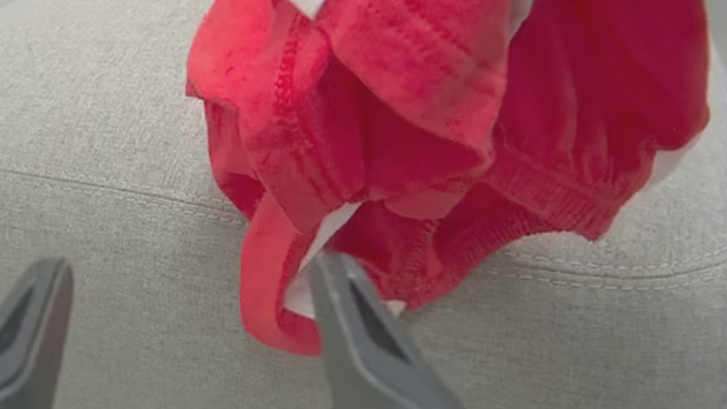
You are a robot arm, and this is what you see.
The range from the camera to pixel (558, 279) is 29.9 cm.
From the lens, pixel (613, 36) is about 18.9 cm away.
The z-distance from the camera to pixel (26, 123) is 35.2 cm.
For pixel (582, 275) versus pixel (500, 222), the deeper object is pixel (582, 275).
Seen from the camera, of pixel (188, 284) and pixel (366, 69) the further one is pixel (188, 284).
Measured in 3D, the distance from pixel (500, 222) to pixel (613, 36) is 6.7 cm.
